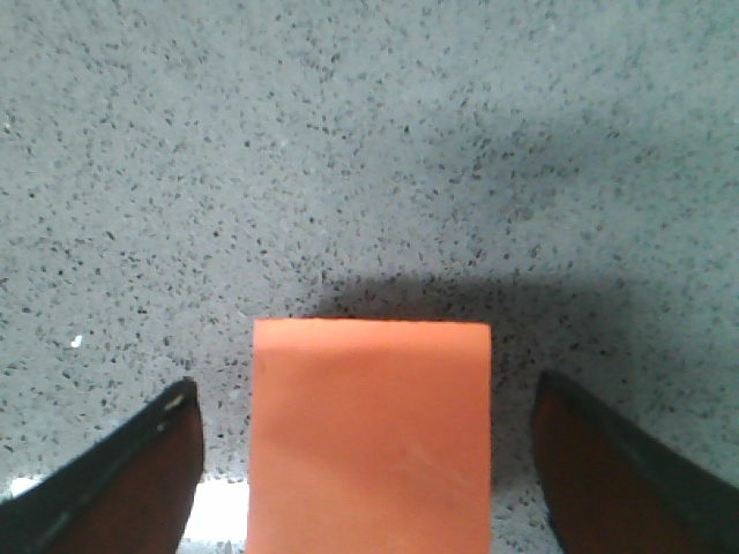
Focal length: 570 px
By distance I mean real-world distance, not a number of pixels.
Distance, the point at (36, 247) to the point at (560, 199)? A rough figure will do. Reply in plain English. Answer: About 191 millimetres, straight-line.
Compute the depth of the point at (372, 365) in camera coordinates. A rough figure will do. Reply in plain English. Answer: I'd estimate 140 millimetres.
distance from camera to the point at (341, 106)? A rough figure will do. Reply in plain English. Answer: Its depth is about 215 millimetres.
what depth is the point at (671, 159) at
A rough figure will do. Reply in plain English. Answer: The point at (671, 159) sits about 210 millimetres away.
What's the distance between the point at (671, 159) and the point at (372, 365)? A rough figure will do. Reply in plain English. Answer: It comes to 145 millimetres.
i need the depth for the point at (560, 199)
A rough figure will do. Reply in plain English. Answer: It's roughly 208 millimetres from the lens.
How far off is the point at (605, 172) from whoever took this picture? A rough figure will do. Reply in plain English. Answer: 209 millimetres.
